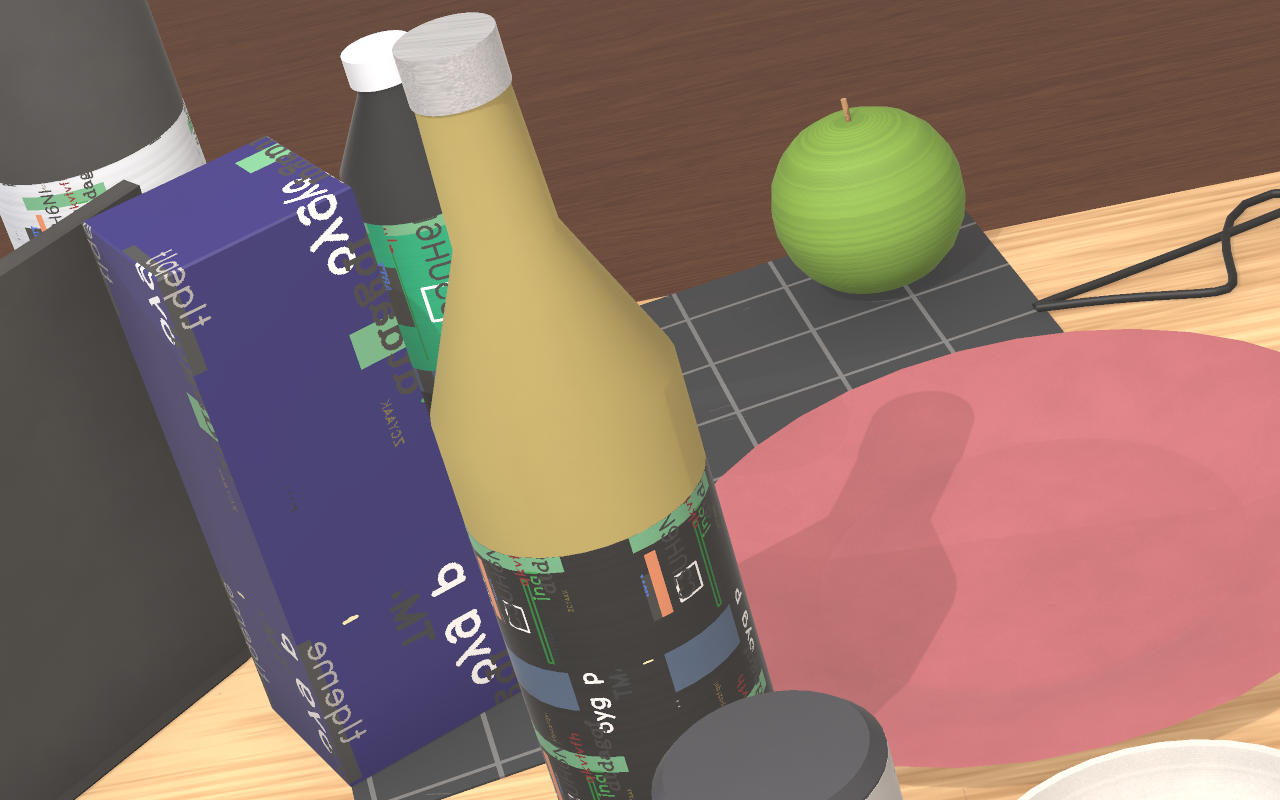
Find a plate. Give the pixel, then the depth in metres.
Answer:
(1024,543), 1.062 metres

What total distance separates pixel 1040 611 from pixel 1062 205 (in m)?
2.048

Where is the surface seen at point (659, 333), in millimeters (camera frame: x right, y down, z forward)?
(6, -20, 865)

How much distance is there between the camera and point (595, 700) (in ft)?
2.898

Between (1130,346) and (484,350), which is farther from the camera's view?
(1130,346)

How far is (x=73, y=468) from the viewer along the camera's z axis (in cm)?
103.4

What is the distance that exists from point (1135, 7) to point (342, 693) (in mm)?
2530

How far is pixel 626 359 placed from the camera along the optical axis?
845mm

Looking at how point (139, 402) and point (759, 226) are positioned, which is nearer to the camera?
point (139, 402)

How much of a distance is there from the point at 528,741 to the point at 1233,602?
25.1cm

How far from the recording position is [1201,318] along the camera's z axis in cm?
117.5

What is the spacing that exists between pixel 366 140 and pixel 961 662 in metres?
0.354

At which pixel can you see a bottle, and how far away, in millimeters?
(570,449), 838 millimeters

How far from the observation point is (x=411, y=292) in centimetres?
122.4

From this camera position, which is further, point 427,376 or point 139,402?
point 427,376

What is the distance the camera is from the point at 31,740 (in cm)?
105.7

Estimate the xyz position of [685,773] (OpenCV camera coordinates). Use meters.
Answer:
(0.012, 0.102, 0.799)

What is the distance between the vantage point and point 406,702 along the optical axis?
1045 millimetres

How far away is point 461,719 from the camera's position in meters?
1.060
